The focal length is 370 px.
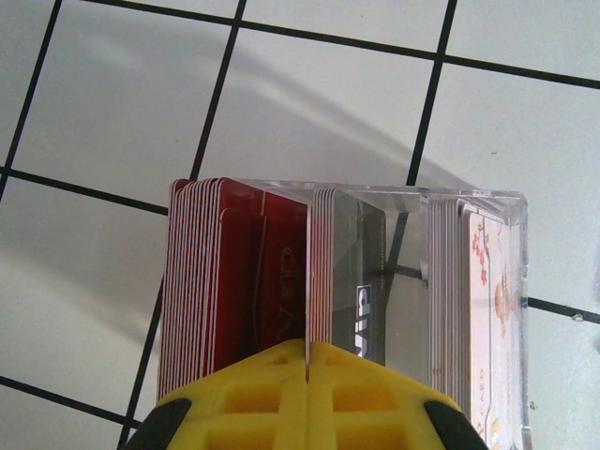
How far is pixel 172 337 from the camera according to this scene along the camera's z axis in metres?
0.091

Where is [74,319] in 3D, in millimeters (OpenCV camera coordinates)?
(-109, 45, 179)

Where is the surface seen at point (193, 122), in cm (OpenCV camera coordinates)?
(-5.1, -5.1, 18.2)

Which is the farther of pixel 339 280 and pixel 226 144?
pixel 226 144

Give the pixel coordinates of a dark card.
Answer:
(361, 281)

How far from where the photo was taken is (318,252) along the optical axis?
95 millimetres

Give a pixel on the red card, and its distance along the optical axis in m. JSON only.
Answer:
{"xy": [267, 281], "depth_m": 0.102}

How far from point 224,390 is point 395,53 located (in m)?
0.164

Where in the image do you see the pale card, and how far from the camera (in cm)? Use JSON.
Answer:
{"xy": [487, 309], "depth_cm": 12.2}

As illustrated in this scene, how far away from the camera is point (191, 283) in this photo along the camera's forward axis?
9.0cm

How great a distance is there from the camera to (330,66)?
0.579 ft

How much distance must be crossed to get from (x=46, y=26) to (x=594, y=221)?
0.932ft

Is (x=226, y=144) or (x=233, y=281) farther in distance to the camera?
(x=226, y=144)

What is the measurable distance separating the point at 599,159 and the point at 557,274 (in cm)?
5.3

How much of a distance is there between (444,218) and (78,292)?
170 mm

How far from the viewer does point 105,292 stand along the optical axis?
17.9 centimetres

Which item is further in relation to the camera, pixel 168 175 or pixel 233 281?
pixel 168 175

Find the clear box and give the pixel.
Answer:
(473, 200)

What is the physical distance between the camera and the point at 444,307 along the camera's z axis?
0.110m

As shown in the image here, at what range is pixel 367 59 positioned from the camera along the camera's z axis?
17.5 cm

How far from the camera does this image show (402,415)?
61 mm
